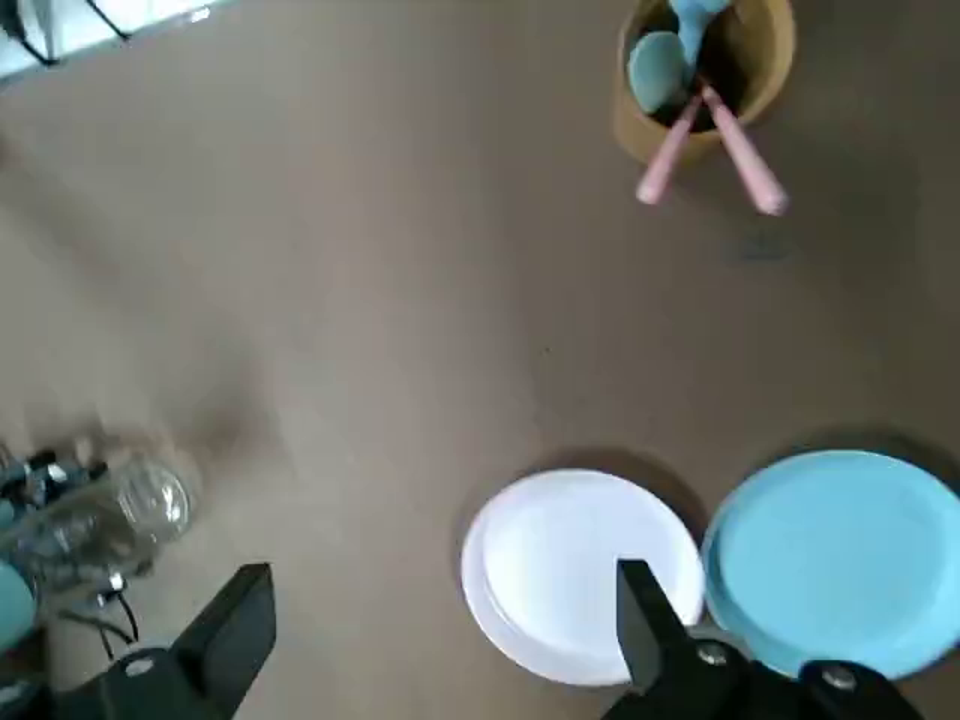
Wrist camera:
What's the forward offset of the white plate at (545, 546) from the fingertips along the tool axis (cm)?
Roughly 29.9 centimetres ahead of the tips.
Am I, at my fingertips, closer than 20 centimetres to the blue plate at (831, 554)?
no
Sideways adjustment for the white plate at (545, 546) (cm)?
5.8 centimetres right to line up with the white plate at (545, 546).
